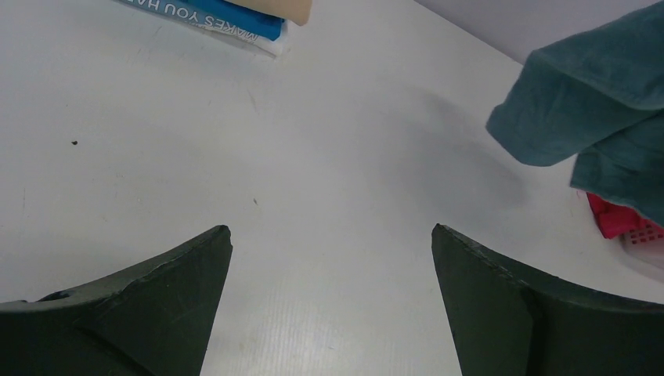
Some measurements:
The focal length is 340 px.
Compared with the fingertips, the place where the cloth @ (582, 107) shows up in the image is higher.
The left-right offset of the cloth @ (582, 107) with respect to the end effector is 221 millimeters right.
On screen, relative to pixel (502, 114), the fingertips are lower.
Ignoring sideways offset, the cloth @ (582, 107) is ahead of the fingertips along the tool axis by 171 millimeters.
